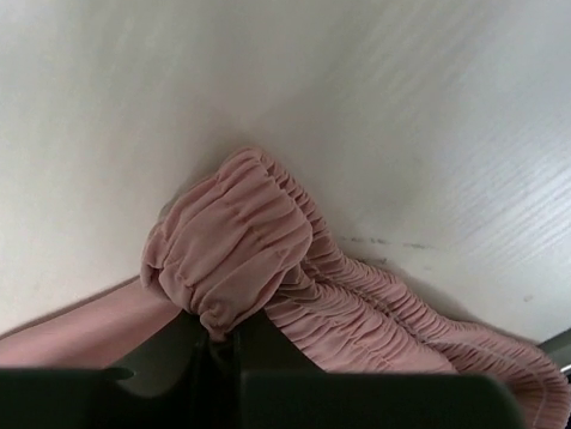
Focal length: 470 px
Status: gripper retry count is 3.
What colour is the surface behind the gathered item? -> The surface is white or pale grey.
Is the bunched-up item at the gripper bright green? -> No, the bunched-up item is pink.
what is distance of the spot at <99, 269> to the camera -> 5.3 inches
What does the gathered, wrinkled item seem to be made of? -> It seems to be made of soft, stretchy fabric.
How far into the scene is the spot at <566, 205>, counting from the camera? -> 5.9 inches
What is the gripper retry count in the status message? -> The gripper retry count is 3.
